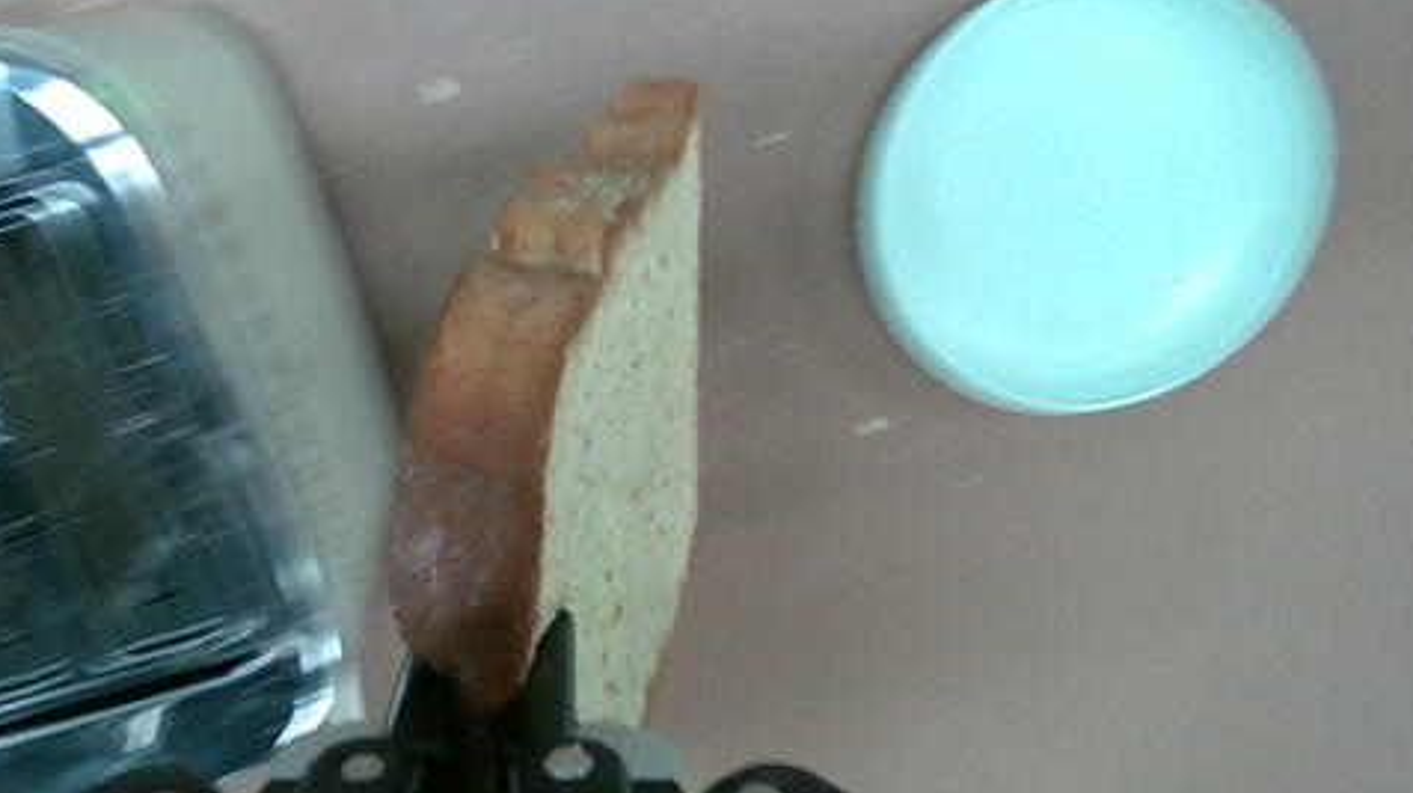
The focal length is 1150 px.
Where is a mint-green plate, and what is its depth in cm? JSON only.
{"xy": [1099, 179], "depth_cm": 50.1}
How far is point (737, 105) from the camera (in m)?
0.498
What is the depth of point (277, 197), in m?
0.419
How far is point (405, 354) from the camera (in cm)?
52.6
